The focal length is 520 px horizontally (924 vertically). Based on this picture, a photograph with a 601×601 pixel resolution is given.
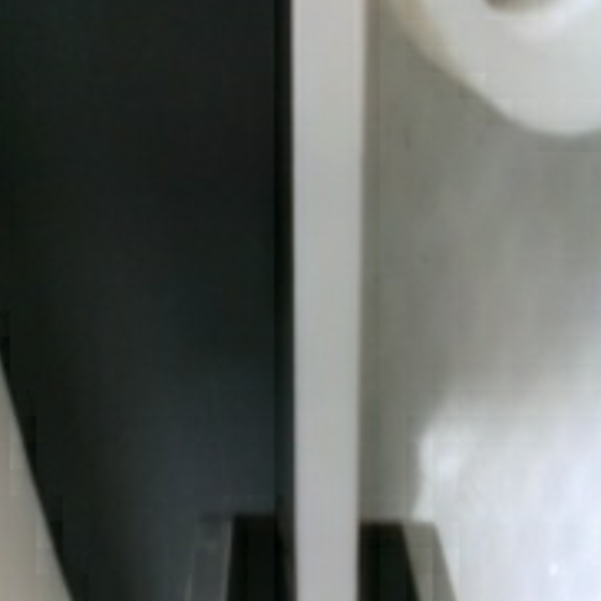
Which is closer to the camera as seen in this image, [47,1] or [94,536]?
[47,1]

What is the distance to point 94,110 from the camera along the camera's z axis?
97mm

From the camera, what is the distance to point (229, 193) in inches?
3.86

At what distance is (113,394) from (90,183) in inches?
1.00

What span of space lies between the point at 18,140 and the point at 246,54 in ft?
0.150

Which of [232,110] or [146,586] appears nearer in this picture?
[232,110]

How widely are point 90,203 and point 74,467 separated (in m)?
0.034

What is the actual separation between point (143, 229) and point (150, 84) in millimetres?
16

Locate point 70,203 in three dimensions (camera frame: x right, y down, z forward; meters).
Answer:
(-0.045, -0.011, 0.101)

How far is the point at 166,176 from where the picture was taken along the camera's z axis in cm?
9.8

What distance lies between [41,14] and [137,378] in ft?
0.141

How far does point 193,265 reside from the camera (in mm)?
101

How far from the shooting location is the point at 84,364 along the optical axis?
0.351ft

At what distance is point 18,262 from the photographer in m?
0.104

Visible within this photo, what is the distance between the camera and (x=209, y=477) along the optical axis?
11.0 centimetres

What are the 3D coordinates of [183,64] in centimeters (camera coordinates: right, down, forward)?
(-2.1, -2.4, 9.4)

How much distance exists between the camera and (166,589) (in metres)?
0.116

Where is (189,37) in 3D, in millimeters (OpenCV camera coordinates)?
(-20, -27, 93)

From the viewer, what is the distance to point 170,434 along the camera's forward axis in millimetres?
108

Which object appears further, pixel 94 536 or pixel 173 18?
pixel 94 536

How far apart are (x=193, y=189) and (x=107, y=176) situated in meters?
0.017
